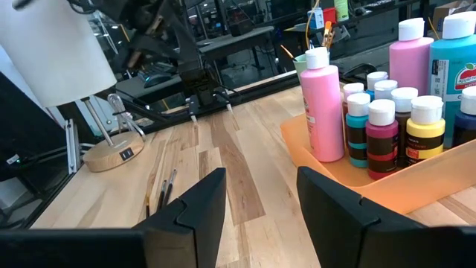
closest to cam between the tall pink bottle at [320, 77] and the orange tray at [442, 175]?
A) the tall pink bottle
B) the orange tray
B

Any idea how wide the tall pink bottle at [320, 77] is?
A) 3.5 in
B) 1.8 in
B

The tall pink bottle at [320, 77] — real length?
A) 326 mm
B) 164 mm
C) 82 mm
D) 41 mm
B

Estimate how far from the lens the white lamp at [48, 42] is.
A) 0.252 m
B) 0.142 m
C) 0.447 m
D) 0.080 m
C

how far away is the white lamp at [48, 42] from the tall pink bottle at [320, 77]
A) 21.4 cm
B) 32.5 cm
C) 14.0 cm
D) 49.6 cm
D

